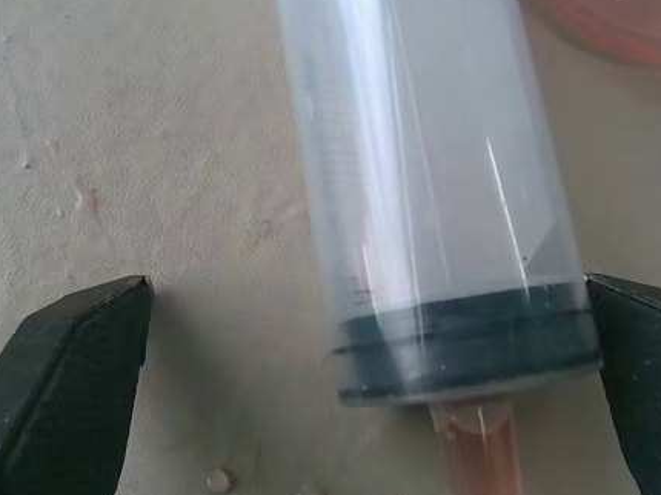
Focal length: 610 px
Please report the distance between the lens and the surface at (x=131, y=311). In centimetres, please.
8.6

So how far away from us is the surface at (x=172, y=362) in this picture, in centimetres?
9.8

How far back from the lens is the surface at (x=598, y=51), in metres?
0.118

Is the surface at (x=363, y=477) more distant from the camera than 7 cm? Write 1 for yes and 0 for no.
1

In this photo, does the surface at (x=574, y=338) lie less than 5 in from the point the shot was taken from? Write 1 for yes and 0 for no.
1

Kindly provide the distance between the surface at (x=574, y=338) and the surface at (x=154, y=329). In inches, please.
2.5

